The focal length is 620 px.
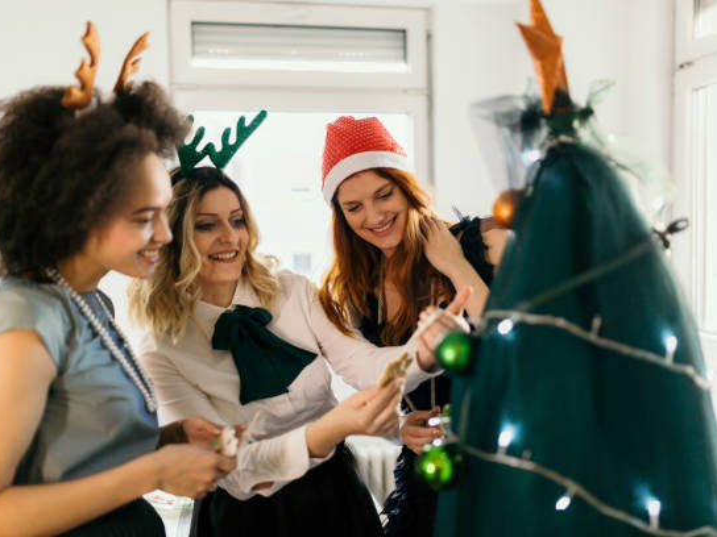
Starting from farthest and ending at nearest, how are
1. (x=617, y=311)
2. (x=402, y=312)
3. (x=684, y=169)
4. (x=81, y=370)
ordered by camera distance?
(x=684, y=169) → (x=402, y=312) → (x=81, y=370) → (x=617, y=311)

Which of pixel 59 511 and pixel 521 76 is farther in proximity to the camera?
pixel 521 76

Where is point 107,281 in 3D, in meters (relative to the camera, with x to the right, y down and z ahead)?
(-1.18, 0.06, 2.92)

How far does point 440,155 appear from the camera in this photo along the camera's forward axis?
3.23 metres

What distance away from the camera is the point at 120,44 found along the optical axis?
2.91 m

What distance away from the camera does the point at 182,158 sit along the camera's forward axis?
4.53ft

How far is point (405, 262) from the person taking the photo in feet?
5.43

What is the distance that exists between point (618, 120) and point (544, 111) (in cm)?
223

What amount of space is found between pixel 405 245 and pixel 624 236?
917 millimetres

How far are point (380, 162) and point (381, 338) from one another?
18.6 inches

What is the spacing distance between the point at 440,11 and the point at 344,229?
1.91 meters

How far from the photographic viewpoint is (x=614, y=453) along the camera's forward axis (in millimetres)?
772

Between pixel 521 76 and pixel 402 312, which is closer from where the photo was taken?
pixel 402 312

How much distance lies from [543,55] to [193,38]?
8.64 ft

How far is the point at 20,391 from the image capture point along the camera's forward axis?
808mm

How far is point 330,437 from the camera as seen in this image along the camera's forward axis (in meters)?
1.13

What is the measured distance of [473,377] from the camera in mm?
810

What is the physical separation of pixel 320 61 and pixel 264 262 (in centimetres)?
194

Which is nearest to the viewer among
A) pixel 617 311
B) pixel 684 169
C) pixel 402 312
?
pixel 617 311

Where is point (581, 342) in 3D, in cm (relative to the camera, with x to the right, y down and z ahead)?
(28, 9, 76)

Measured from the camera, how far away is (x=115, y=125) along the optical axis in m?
0.93

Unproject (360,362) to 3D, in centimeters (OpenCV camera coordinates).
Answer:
(0, 22, 145)

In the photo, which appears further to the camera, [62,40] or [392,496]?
[62,40]
